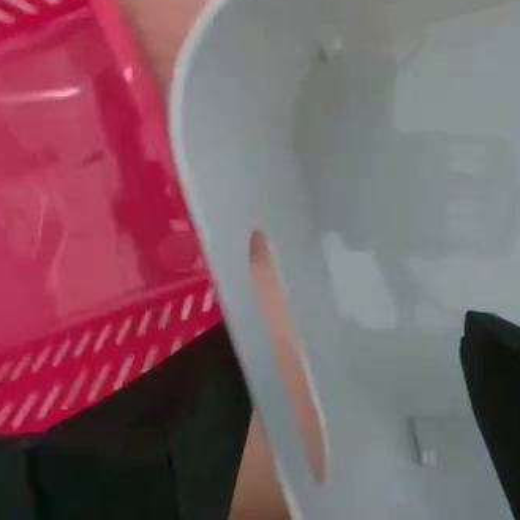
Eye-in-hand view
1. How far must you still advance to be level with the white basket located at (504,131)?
0.056 m
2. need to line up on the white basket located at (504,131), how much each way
0.044 m to the right, 0.032 m up
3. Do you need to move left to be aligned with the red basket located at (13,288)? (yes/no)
yes
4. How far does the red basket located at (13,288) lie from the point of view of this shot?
0.170 m
